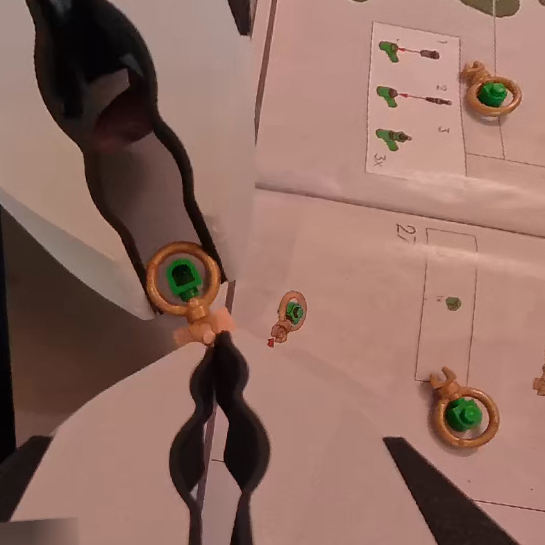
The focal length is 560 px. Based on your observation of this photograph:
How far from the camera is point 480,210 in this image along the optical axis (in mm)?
220

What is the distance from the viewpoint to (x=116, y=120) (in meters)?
0.188

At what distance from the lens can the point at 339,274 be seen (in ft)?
0.643

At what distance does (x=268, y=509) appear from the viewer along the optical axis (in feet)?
0.248

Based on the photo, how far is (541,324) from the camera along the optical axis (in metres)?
0.197

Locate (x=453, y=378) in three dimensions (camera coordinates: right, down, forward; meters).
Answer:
(0.056, 0.035, 0.179)

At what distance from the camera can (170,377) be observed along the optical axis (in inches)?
4.19

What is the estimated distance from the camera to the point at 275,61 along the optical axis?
242 millimetres

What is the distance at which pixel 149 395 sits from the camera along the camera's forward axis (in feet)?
0.328

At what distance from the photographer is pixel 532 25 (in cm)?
27.6
